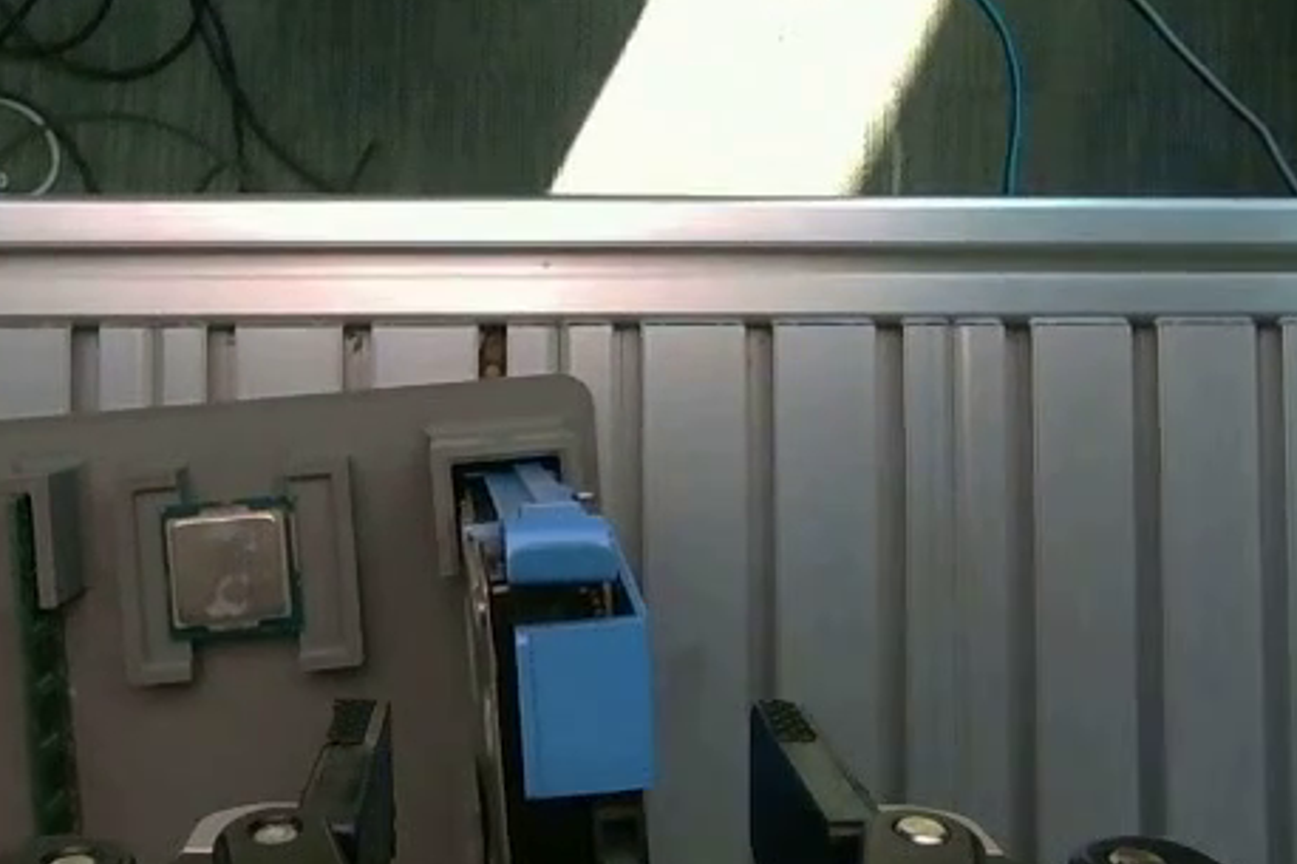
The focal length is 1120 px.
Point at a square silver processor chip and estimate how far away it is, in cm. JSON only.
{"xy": [227, 548], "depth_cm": 30.7}
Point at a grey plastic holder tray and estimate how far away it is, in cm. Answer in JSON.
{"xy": [188, 732], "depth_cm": 31.6}
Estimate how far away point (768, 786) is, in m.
0.136
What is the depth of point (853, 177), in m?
1.204
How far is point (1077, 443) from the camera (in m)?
0.339
